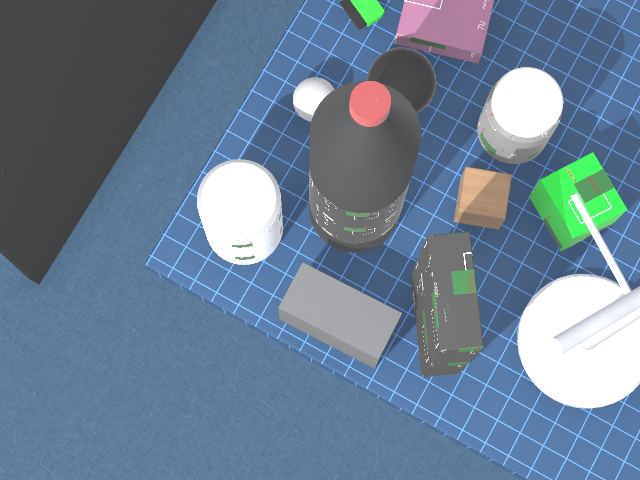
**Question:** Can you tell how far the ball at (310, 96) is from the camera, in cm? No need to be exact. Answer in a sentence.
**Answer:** From the lens, the ball at (310, 96) is about 120 cm away.

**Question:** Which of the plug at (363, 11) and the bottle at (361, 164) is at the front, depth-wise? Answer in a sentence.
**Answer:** Of the plug at (363, 11) and the bottle at (361, 164), the lower depth value goes to the bottle.

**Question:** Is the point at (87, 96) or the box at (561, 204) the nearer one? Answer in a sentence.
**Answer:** Comparing the point at (87, 96) and the box at (561, 204), the smaller distance from the camera belongs to the box at (561, 204).

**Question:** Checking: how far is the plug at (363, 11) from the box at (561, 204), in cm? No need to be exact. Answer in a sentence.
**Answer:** The Euclidean distance from the plug at (363, 11) to the box at (561, 204) measures 28 cm.

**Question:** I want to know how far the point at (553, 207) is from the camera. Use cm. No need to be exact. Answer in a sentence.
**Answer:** In this image, the depth of the point at (553, 207) is roughly 117 cm.

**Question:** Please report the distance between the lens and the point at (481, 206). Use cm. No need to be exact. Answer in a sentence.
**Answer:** The point at (481, 206) is at a depth of 118 cm.

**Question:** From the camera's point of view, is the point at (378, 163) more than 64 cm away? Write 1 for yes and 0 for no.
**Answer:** 1

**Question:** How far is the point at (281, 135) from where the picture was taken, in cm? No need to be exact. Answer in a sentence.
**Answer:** Relative to the camera, the point at (281, 135) sits at a depth of 124 cm.

